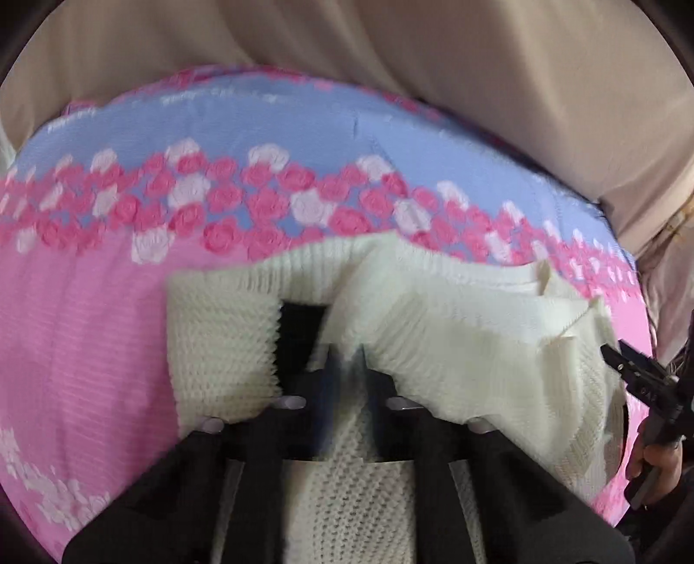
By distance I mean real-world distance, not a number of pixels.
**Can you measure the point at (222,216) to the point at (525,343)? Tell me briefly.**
~25.3 centimetres

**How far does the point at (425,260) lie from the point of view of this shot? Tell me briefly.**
Estimated at 19.3 centimetres.

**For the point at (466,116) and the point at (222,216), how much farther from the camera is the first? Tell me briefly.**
I'd say 17.8 centimetres.

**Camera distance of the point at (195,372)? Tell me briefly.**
Somewhere near 10.5 centimetres.

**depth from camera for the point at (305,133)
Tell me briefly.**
Depth: 23.3 centimetres.

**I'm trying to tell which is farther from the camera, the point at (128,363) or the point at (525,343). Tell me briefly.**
That's the point at (525,343).

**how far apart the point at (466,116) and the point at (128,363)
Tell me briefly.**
About 52.1 centimetres.

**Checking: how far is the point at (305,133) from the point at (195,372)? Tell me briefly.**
23.1 centimetres or so.

